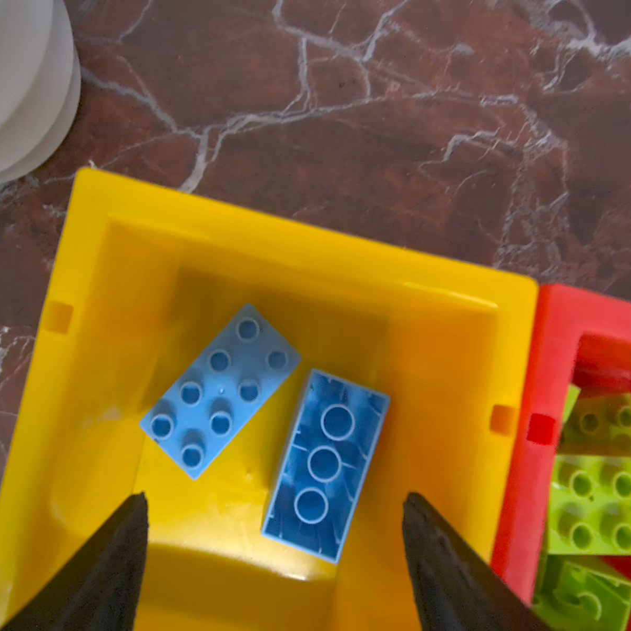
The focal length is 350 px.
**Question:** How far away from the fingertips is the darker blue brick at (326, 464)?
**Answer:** roughly 5.0 cm

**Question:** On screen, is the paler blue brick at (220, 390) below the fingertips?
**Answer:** no

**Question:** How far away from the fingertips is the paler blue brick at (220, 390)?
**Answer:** roughly 5.5 cm

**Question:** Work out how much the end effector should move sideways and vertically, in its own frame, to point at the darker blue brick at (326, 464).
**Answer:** right: 2.2 cm and down: 2.4 cm

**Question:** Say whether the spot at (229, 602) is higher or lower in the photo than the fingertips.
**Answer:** lower

